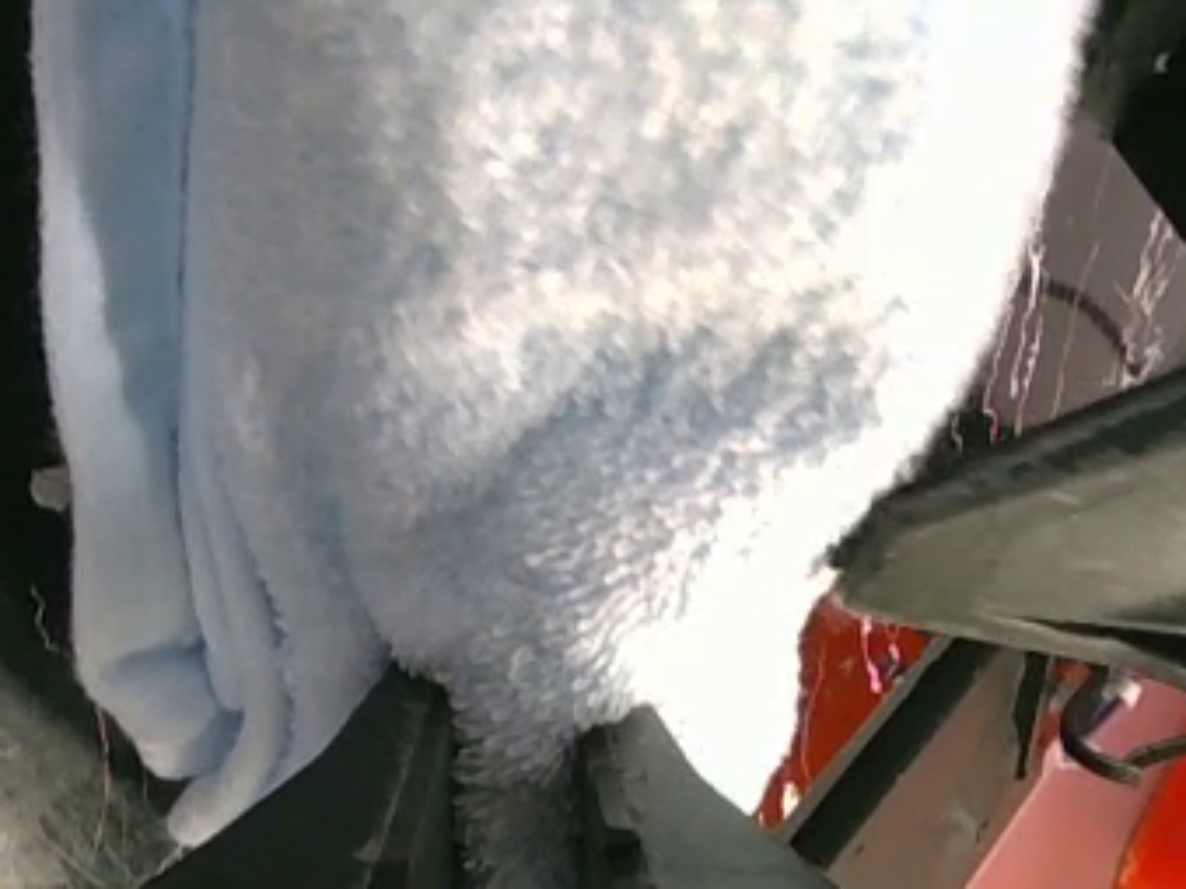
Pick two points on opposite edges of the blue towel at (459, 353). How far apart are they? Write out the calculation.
True size ~ 8.5 cm
Edge pixels: (50, 353), (984, 353)
Apparent size = 984 - 50 = 934 px
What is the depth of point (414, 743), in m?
0.110
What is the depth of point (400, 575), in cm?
11.9
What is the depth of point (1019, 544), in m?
0.116
